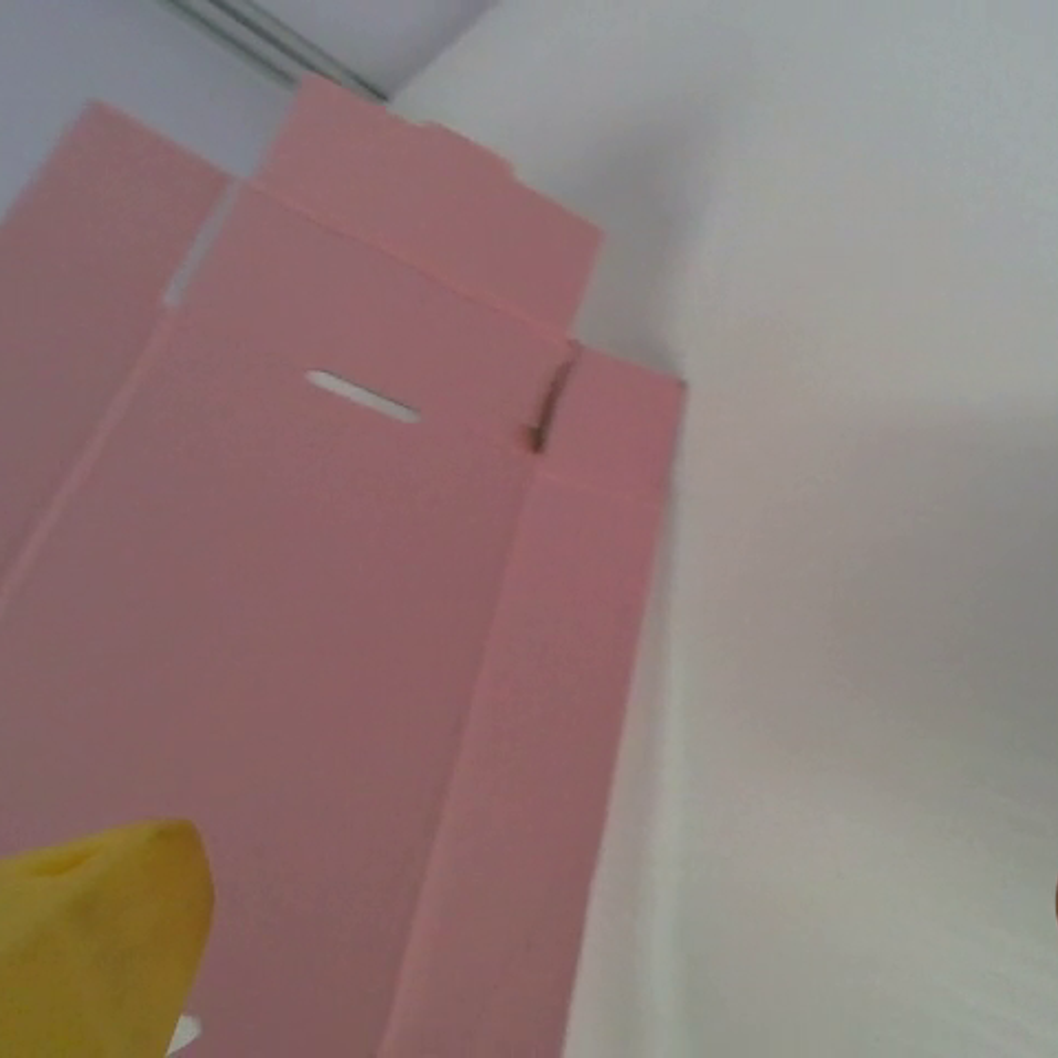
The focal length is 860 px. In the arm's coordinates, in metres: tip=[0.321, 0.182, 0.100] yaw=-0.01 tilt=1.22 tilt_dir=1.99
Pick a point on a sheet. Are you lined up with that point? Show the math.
Sheet: pixel (261, 620)
Going straight down, the gripper lands at: (1031, 922)
Gap right in the image ≈ -0.115 m
Gap up in the image ≈ 0.067 m
Image right, in the arm's axes = (cos(yaw), sin(yaw)) = (cos(-0.01), sin(-0.01)) = (1.000, -0.010)
Image up, in the arm's axes = (-sin(yaw), cos(yaw)) = (0.010, 1.000)
Move = gap right * image right + gap up * image up = -0.115 * (1.000, -0.010) + 0.067 * (0.010, 1.000) = (-0.114, 0.068) m
Target = tip + move = (0.321, 0.182) + (-0.114, 0.068) = (0.207, 0.250) m
Distance to move = sqrt((-0.114)^2 + 0.068^2) = 0.133 m
Lined up (within 0.02 m)? 0.133 >= 0.02, so no
